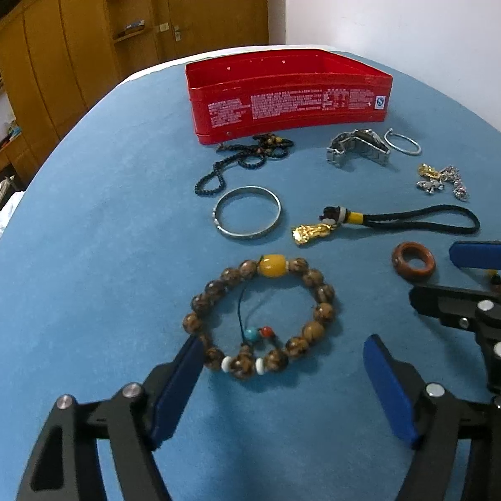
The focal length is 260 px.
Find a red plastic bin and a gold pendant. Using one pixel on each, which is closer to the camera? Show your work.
Red plastic bin: at (261, 91), depth ≈ 20.8 cm
Gold pendant: at (303, 233), depth ≈ 16.2 cm
Comparison: 16.2 < 20.8
Closer: gold pendant
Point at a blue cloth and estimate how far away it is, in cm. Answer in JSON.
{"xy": [106, 252], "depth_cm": 16.2}
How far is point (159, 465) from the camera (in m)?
0.09
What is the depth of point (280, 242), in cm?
16.2
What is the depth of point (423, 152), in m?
0.24
